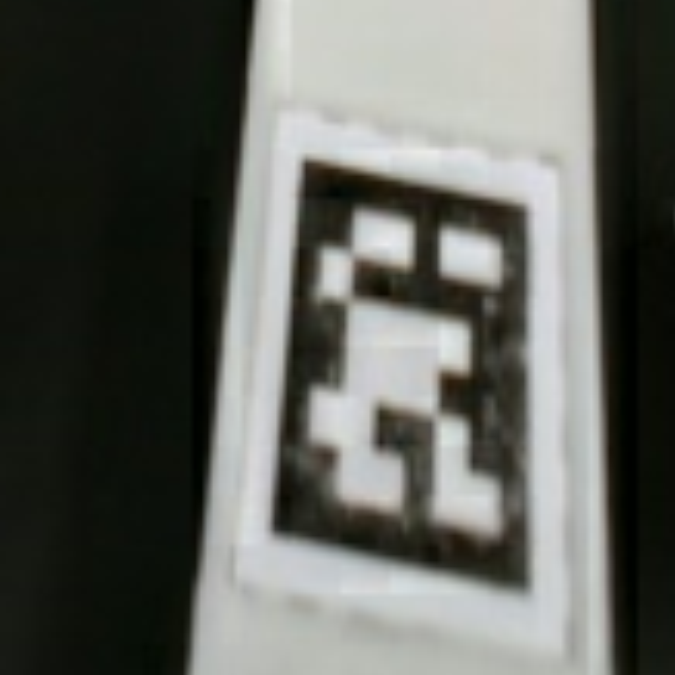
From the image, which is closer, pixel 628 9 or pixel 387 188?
pixel 387 188

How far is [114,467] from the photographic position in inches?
4.21

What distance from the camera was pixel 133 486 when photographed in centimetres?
10.6

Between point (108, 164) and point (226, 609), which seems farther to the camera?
point (108, 164)

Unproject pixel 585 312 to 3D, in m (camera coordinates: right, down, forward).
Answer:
(0.020, -0.001, 0.080)

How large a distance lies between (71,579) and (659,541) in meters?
0.063

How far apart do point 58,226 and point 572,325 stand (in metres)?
0.063

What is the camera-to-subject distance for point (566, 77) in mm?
87

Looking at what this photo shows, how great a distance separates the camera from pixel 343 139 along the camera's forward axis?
0.084 meters

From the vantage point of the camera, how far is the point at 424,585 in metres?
0.073

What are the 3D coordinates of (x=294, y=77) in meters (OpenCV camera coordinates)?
(-0.004, -0.013, 0.085)

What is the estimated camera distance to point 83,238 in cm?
11.4

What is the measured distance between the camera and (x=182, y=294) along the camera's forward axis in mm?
113

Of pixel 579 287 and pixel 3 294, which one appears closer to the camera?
pixel 579 287

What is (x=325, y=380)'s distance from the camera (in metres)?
0.077

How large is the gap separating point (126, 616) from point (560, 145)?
0.170ft

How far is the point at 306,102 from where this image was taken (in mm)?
85

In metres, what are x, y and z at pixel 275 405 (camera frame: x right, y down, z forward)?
(-0.005, 0.003, 0.076)
